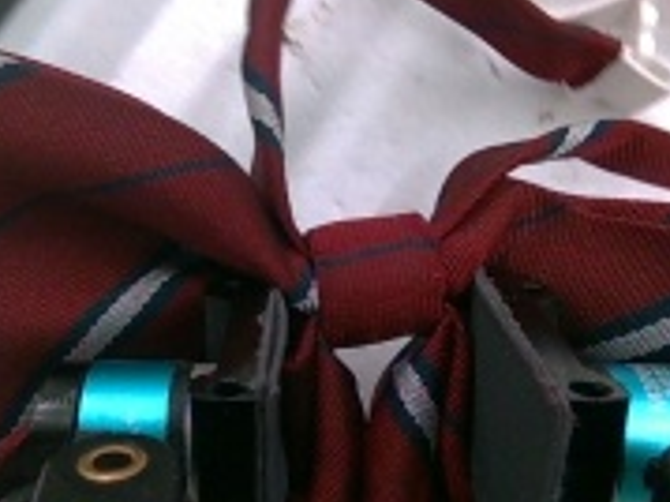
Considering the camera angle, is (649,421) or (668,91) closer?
(649,421)

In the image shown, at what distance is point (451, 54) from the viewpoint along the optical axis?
15.3 centimetres

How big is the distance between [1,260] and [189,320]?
0.02 metres

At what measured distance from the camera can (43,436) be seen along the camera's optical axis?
0.241 ft

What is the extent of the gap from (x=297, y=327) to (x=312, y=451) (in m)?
0.01

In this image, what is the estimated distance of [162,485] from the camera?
6.1 cm

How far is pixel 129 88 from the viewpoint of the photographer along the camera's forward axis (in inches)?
5.98

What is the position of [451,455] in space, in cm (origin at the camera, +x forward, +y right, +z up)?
(8.7, 1.2, -2.2)

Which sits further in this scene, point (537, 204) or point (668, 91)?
point (668, 91)

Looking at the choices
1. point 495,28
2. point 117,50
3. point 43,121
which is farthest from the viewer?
point 117,50

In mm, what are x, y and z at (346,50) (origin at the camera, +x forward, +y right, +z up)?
(153, 2, 37)

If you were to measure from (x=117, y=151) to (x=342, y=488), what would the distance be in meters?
0.04

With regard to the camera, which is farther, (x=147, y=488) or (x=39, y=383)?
(x=39, y=383)

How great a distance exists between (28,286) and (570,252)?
0.06 m

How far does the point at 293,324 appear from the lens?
0.282 feet

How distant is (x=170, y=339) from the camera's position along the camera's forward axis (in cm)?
8.8

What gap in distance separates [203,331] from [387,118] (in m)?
0.07

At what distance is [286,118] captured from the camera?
15.0cm

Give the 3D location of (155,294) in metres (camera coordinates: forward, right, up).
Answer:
(0.087, -0.019, -0.005)

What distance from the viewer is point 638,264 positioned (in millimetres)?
88

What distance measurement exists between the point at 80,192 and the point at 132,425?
25 millimetres

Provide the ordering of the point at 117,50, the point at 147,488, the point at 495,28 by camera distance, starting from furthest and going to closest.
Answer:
the point at 117,50
the point at 495,28
the point at 147,488

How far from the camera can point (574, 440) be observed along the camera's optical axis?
67 mm
